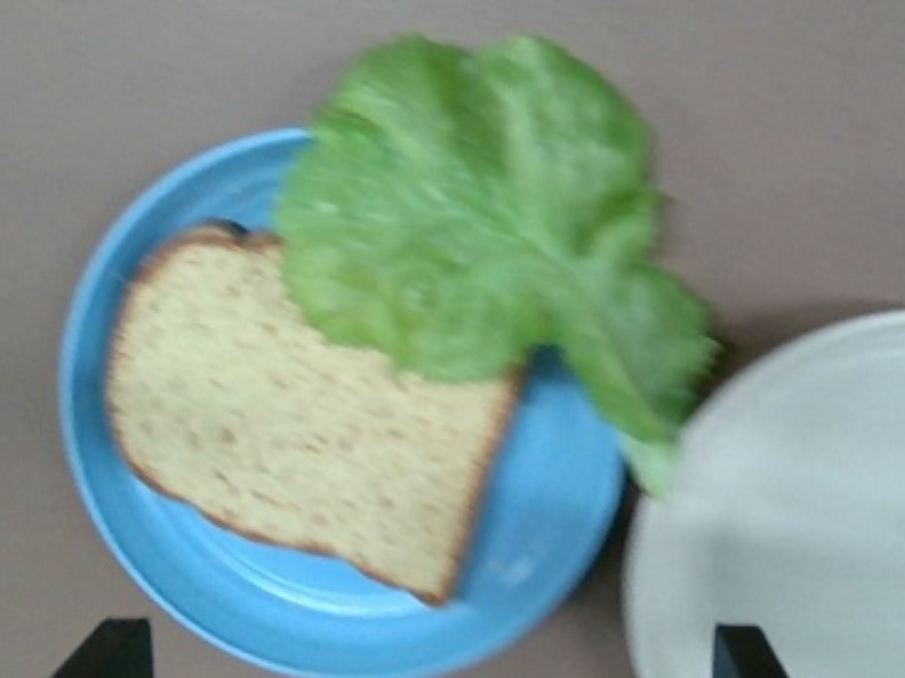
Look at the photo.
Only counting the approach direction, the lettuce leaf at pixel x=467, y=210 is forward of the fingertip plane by 15 cm.
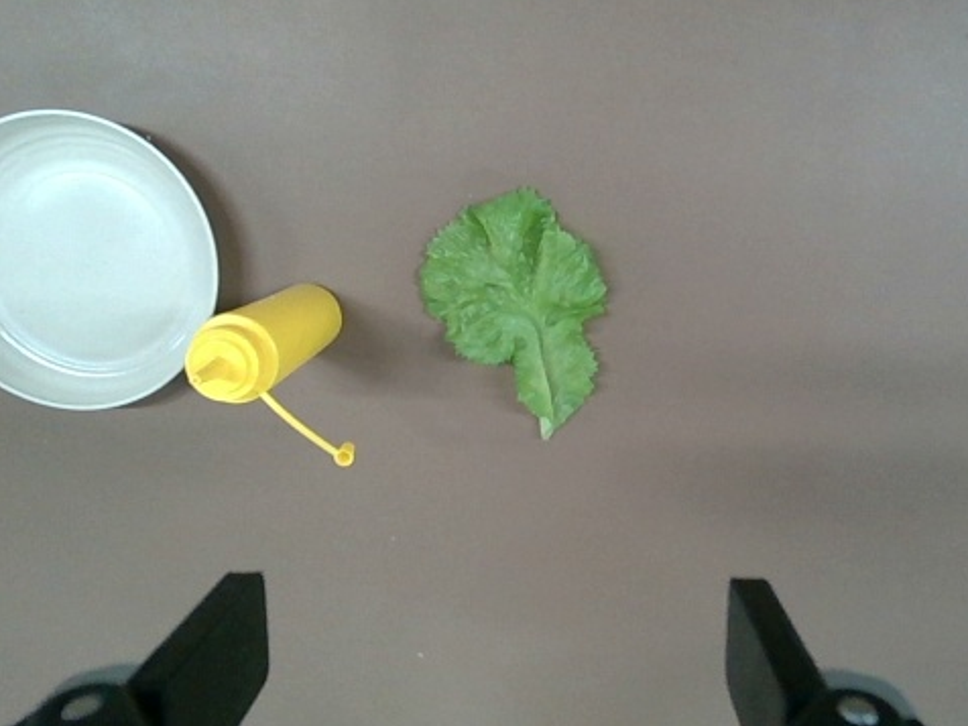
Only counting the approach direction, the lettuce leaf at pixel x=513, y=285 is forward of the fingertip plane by 37 cm.
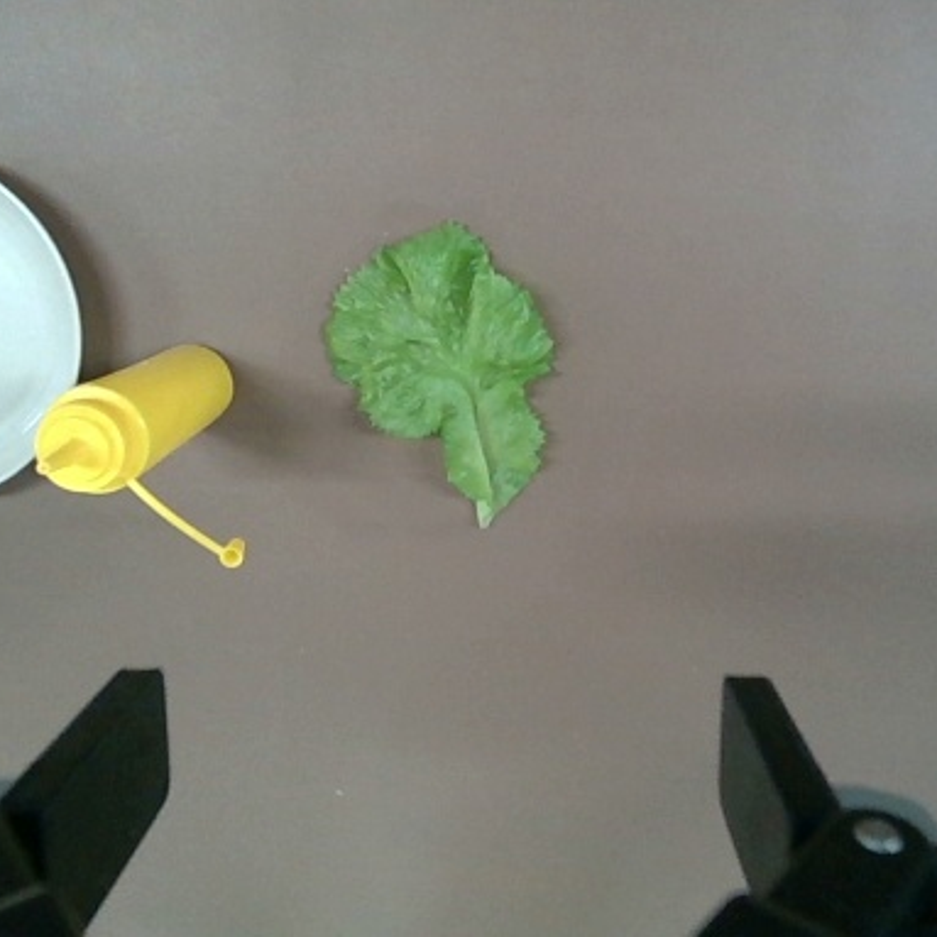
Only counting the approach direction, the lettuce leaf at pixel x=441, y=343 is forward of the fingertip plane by 36 cm.
